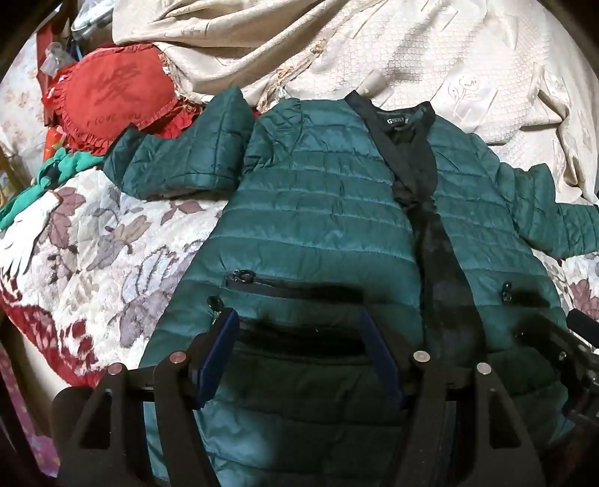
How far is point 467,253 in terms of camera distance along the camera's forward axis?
0.200 meters

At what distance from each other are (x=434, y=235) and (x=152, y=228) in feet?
1.186

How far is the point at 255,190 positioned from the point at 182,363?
235 millimetres

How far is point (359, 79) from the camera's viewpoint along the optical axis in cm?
31.9

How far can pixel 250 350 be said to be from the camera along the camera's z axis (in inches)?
5.68

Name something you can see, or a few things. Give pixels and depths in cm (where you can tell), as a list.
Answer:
- red frilled cushion (112,105)
- zip pocket (285,287): 18.0 cm
- black placket (431,240): 21.0 cm
- floral quilt (94,244)
- jacket (318,225): 22.4 cm
- beige patterned blanket (374,49)

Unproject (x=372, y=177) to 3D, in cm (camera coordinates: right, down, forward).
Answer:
(10.3, -10.5, 30.2)

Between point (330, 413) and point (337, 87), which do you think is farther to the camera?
point (337, 87)

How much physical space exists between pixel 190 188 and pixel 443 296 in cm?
30.6

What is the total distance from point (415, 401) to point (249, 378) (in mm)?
111

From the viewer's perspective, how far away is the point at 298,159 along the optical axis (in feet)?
1.034

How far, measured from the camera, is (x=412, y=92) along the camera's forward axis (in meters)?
0.340

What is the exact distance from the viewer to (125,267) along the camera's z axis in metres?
0.229

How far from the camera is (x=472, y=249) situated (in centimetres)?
20.2

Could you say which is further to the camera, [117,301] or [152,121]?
[152,121]

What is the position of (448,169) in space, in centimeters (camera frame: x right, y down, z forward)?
(23.9, -13.2, 29.7)

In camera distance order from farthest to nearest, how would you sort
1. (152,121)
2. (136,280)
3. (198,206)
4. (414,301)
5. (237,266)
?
(152,121) > (198,206) > (136,280) > (237,266) > (414,301)

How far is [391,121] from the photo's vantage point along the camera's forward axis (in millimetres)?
316
